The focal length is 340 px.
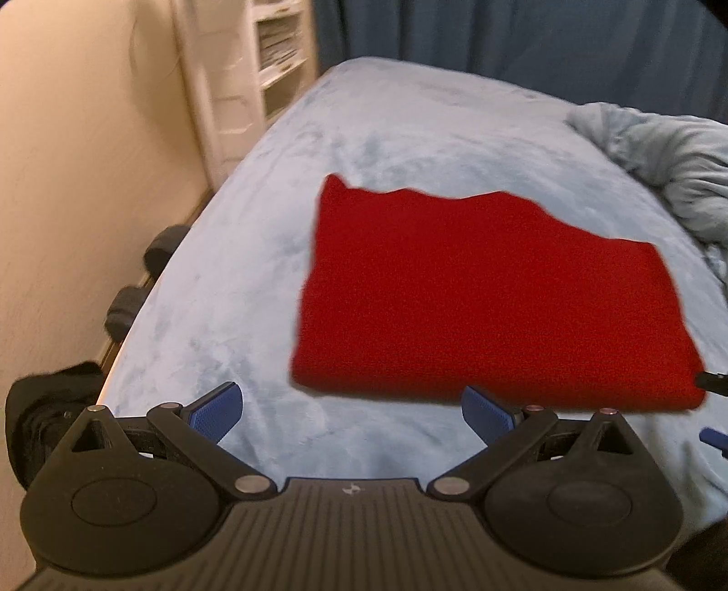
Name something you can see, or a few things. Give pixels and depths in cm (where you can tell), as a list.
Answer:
- bed (282, 255): 37.9 cm
- crumpled blanket (660, 159)
- wall (68, 182)
- red knit garment (492, 296): 32.1 cm

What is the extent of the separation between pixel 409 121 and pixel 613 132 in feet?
2.06

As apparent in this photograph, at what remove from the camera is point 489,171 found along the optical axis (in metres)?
0.54

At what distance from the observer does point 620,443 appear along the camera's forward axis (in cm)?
6.8

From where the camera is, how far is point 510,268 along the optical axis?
34.9 cm

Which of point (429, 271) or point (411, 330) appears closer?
point (411, 330)

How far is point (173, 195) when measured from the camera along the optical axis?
3.000 ft

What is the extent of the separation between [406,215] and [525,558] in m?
0.37

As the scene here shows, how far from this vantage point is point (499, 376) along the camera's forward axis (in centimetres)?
26.2

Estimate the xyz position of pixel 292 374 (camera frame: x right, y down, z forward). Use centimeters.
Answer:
(-5.2, 5.7, 26.4)

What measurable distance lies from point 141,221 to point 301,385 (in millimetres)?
812

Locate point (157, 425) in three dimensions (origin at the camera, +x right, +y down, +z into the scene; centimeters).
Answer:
(-5.5, 3.4, 7.7)

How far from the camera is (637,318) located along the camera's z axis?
30.9 cm

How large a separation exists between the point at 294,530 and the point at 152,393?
0.28 m

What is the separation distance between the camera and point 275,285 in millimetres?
351

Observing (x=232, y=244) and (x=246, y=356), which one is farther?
(x=232, y=244)

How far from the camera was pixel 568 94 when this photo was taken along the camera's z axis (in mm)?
974

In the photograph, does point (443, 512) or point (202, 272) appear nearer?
point (443, 512)
